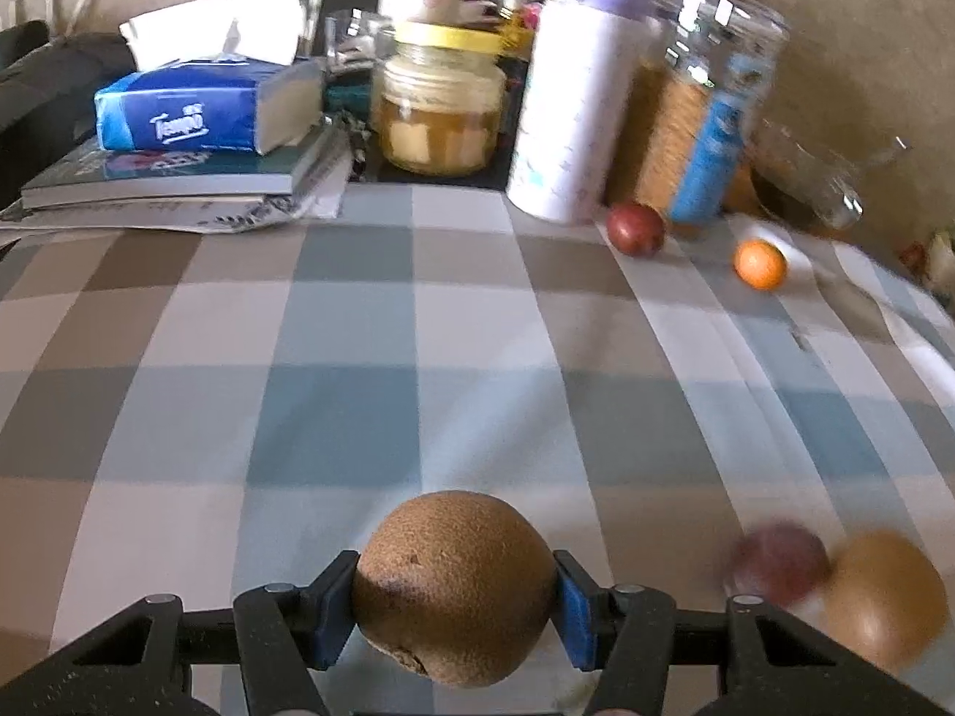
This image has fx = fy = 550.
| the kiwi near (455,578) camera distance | 119 mm |
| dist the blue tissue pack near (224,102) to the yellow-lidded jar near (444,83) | 152 mm |
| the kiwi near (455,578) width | 47 mm |
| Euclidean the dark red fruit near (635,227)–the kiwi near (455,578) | 274 mm |
